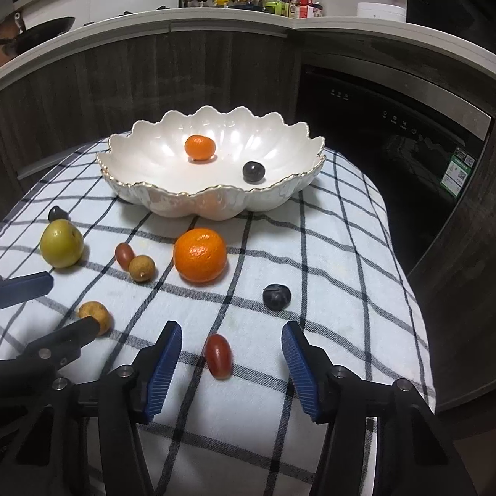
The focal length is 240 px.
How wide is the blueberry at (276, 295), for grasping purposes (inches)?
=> roughly 0.9 in
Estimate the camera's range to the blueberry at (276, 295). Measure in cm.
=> roughly 17.5 cm
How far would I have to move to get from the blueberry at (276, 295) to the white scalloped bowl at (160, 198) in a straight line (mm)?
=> roughly 123 mm
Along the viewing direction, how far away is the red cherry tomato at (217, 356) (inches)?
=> roughly 5.5 in
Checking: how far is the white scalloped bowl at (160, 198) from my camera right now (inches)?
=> roughly 7.3 in
